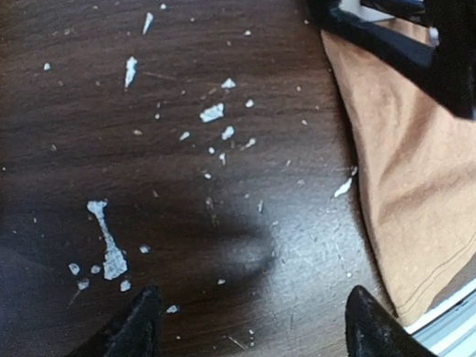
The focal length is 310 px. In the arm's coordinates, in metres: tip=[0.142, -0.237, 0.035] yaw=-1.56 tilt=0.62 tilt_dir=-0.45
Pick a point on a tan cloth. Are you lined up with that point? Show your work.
Tan cloth: at (446, 186)
Spot straight below the gripper: (233, 279)
Gap right in the picture: about 0.116 m
Gap up in the picture: about 0.036 m
Picture right, in the arm's axes = (cos(yaw), sin(yaw)) = (cos(-1.56), sin(-1.56)) = (0.011, -1.000)
Picture up, in the arm's axes = (-sin(yaw), cos(yaw)) = (1.000, 0.011)
Move = gap right * picture right + gap up * picture up = 0.116 * (0.011, -1.000) + 0.036 * (1.000, 0.011) = (0.037, -0.116) m
New position = tip + move = (0.142, -0.237) + (0.037, -0.116) = (0.179, -0.353) m
Length of the move = sqrt(0.037^2 + (-0.116)^2) = 0.122 m
Lined up (within 0.02 m)? 0.122 >= 0.02, so no
